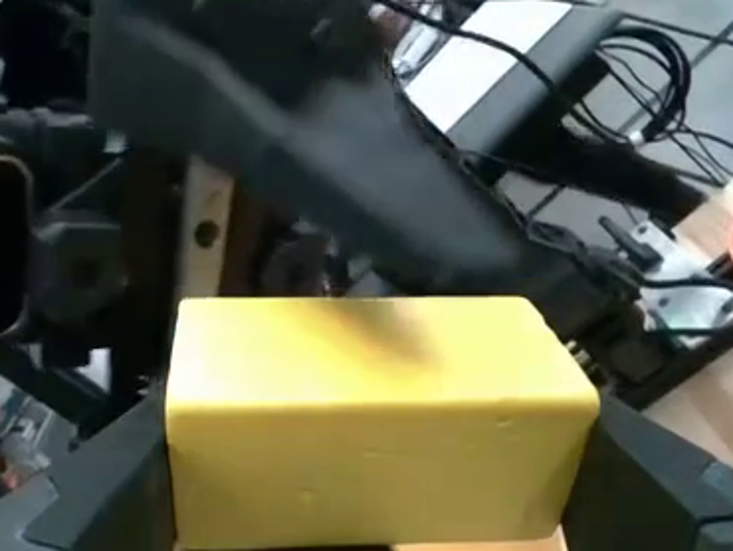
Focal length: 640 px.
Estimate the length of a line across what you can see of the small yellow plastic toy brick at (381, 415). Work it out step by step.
Physical size ≈ 4.1 cm
Edges: (381, 300), (381, 544)
Size in the image = 544 - 300 = 244 px
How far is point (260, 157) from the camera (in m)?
0.105
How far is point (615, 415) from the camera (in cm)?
8.8
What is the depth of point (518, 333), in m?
0.107
